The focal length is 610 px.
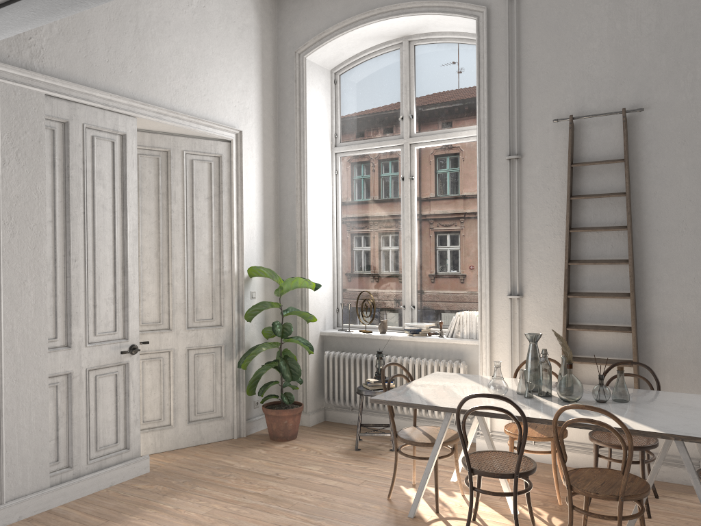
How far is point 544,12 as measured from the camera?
4.94m

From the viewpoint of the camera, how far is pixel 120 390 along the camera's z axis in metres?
4.69

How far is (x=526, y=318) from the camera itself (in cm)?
504

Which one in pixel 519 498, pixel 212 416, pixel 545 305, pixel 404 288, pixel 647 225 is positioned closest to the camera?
pixel 519 498

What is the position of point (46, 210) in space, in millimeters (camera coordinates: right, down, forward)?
(-2088, -396, 4174)

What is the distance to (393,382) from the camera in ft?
19.0

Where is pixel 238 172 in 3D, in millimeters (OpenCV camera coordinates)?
(-1065, -906, 5774)

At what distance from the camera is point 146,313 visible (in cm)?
528

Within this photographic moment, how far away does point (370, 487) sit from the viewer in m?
4.45

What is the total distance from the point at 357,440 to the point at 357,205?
2.44 m

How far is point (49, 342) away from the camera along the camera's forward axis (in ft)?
13.7

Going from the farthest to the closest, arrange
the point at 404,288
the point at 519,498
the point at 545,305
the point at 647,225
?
the point at 404,288, the point at 545,305, the point at 647,225, the point at 519,498

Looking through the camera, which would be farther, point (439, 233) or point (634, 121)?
point (439, 233)

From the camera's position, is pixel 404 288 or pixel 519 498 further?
pixel 404 288

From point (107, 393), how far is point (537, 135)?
3.96m

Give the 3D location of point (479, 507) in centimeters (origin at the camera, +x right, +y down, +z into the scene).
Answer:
(86, 160, 406)

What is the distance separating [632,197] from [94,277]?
13.4 ft

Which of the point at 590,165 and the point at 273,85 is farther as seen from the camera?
the point at 273,85

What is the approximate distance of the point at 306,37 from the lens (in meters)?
6.14

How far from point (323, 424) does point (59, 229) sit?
323 centimetres

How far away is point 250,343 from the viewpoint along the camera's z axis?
5937 mm

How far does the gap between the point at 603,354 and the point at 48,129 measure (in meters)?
4.40

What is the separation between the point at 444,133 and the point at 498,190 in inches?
41.6
